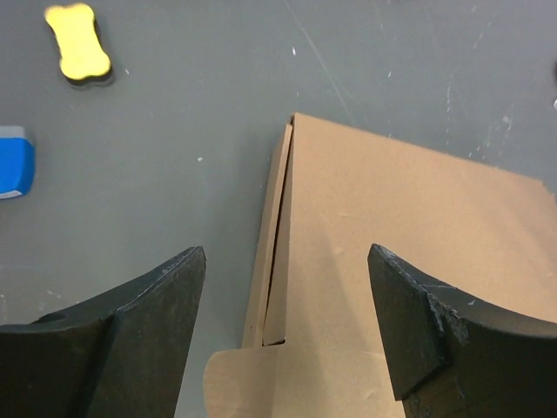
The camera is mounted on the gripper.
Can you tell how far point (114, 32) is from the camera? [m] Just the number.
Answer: 0.317
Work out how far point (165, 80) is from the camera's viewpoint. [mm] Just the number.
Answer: 318
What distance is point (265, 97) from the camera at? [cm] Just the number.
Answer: 33.9
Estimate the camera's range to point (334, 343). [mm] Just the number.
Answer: 169
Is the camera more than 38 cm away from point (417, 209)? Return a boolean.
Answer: False
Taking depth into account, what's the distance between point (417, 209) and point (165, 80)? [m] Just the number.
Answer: 0.251
